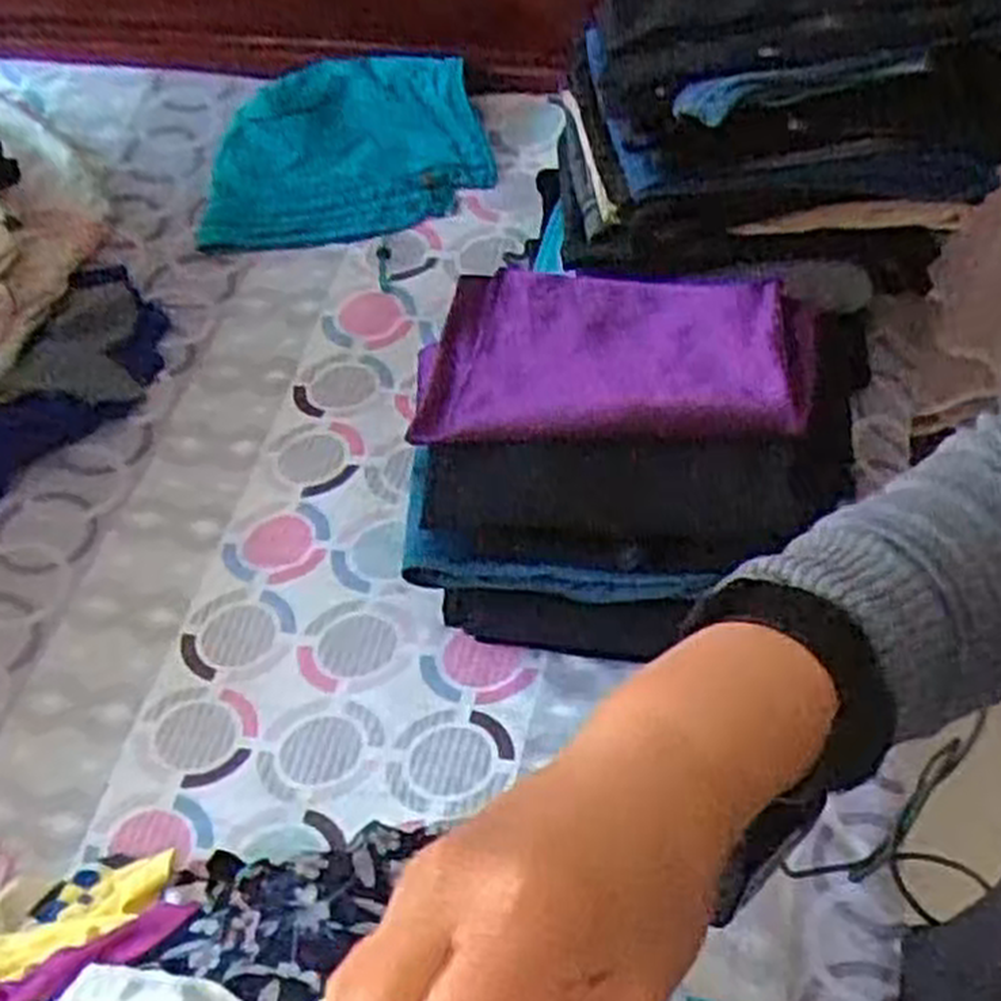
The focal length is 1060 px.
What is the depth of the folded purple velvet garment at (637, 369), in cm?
82.9
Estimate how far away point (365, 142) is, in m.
1.342
